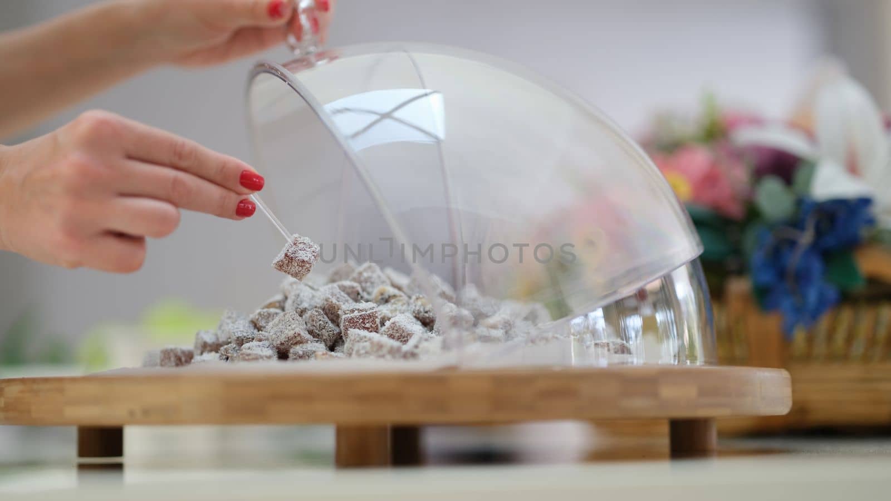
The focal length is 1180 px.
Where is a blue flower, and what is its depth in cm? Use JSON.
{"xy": [804, 259], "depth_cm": 91.1}
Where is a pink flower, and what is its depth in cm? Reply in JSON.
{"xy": [708, 177], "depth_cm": 99.0}
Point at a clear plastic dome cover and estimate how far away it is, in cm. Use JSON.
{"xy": [483, 201], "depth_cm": 63.2}
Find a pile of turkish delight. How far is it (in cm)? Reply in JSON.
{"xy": [357, 317], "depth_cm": 63.2}
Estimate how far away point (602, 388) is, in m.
0.548
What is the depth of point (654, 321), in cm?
66.1
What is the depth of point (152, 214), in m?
0.573
